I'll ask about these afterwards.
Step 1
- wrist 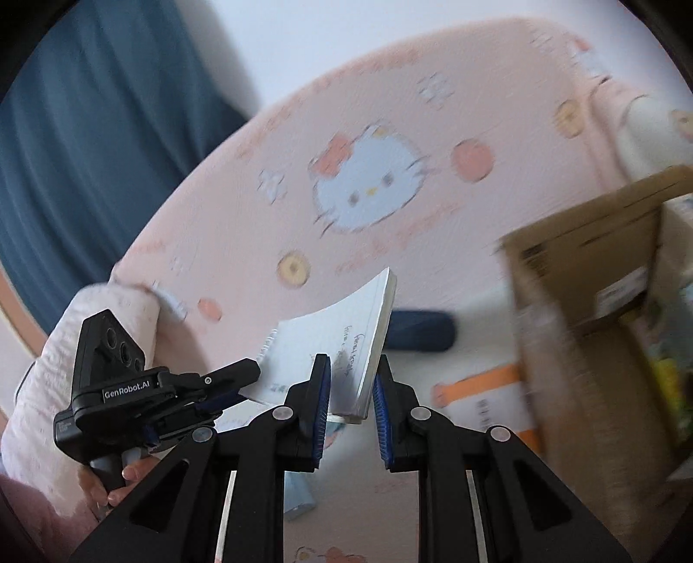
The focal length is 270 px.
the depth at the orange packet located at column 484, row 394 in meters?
In this image, the depth of the orange packet located at column 484, row 394 is roughly 0.218 m.
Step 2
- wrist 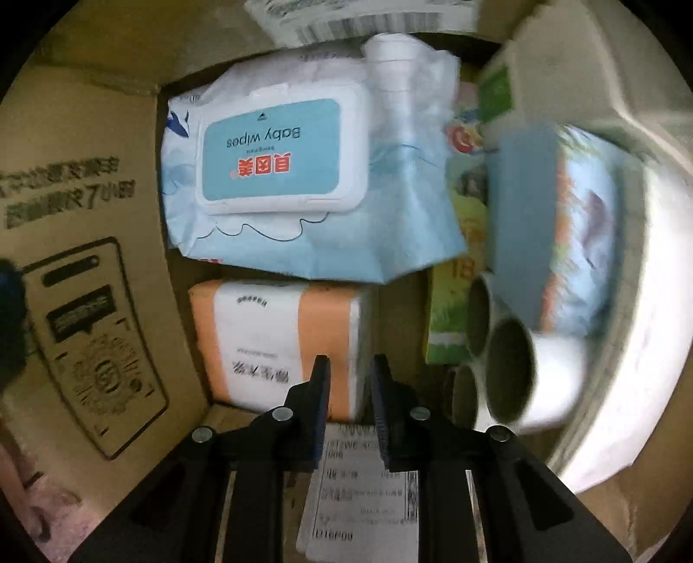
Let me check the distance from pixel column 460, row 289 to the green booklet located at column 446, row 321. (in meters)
The distance of pixel column 460, row 289 from the green booklet located at column 446, row 321 is about 0.023 m.
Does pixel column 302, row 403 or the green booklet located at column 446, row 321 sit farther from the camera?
Looking at pixel column 302, row 403 and the green booklet located at column 446, row 321, the one further back is the green booklet located at column 446, row 321.
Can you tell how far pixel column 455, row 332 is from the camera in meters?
The camera sees pixel column 455, row 332 at a depth of 0.156 m.
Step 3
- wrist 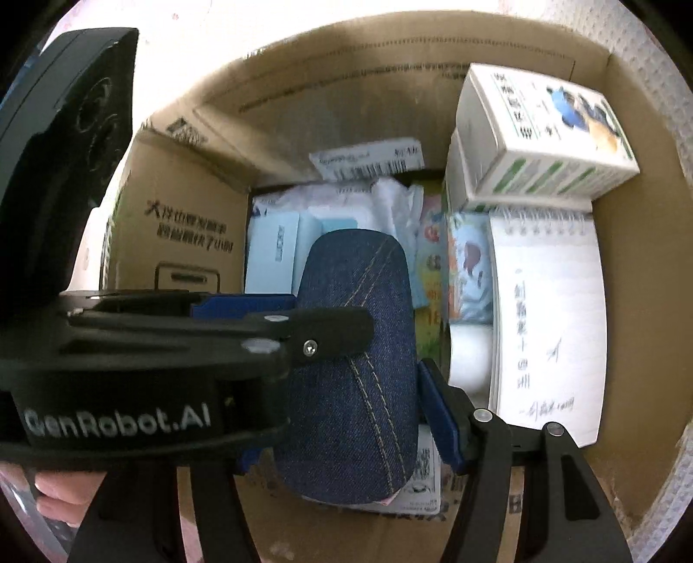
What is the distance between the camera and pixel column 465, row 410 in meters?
Along the camera's viewing axis, pixel column 465, row 410 is 0.077 m out.
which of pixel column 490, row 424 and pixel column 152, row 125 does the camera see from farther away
Comparing pixel column 152, row 125 and pixel column 490, row 424, the more distant object is pixel column 152, row 125.
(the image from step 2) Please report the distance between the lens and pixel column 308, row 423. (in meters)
The z-distance from the camera to pixel column 308, row 423 is 0.074 m.
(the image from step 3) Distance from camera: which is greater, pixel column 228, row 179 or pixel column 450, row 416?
Between pixel column 450, row 416 and pixel column 228, row 179, the one that lies farther from the camera is pixel column 228, row 179.
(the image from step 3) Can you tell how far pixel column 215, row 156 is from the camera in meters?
The z-distance from the camera to pixel column 215, row 156 is 0.171 m.
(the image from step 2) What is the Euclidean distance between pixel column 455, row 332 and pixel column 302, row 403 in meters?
Measured point to point, pixel column 455, row 332 and pixel column 302, row 403 are 0.111 m apart.
